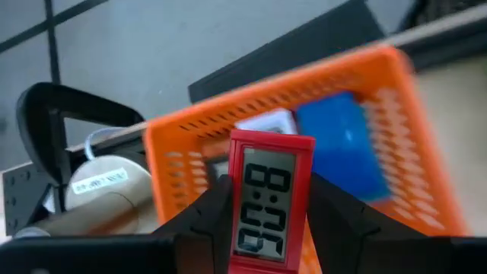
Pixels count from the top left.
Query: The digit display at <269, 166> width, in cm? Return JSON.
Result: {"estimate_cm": 1.9}
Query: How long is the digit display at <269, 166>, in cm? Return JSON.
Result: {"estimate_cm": 4.2}
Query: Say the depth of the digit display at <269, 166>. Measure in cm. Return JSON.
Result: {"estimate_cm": 9.6}
